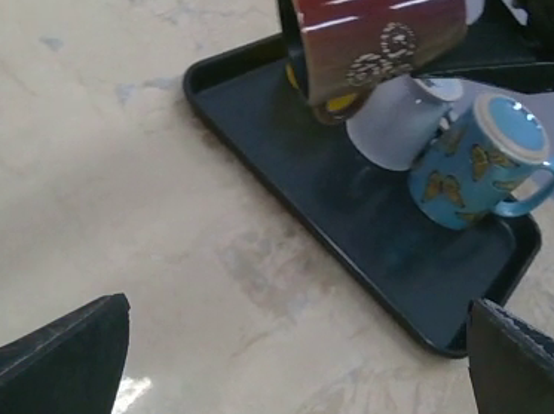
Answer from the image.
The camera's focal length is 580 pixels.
**Question:** To head to the mug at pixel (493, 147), should the black tray at pixel (422, 269) move down or up in the image?
**Answer:** up

**Question:** Suppose the fingers open to 6 cm. Is the mug narrow enough to slip between them?
**Answer:** No.

**Question:** Please say which way the black tray at pixel (422, 269) must be moved horizontally for it to be centred in this photo.
**Answer:** left

**Question:** Assuming the camera doesn't move, which way should the mug be pushed sideways so it sits in the horizontal centre of the image?
**Answer:** left

